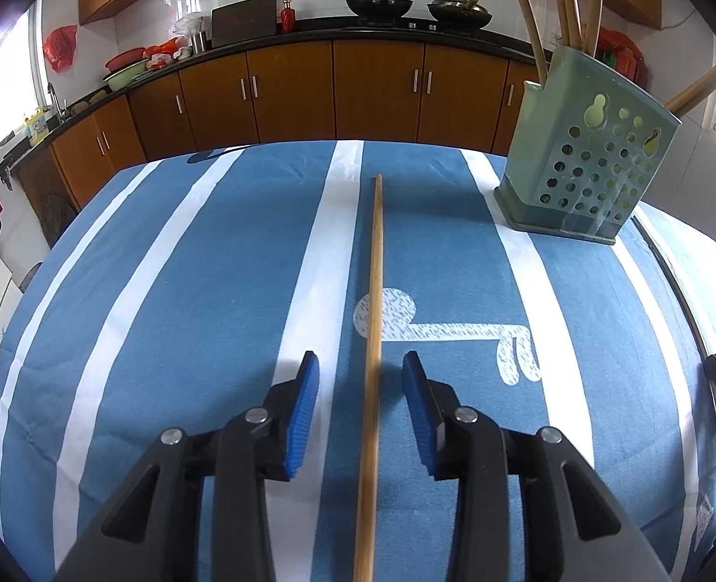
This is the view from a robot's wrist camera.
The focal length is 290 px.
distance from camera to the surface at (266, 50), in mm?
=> 872 mm
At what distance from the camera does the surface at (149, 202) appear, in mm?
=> 226 mm
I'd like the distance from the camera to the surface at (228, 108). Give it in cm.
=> 107.9 cm
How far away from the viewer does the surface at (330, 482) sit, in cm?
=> 9.7 cm
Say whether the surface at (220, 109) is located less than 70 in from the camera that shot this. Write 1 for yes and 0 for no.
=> 1
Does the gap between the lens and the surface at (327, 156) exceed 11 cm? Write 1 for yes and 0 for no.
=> 1
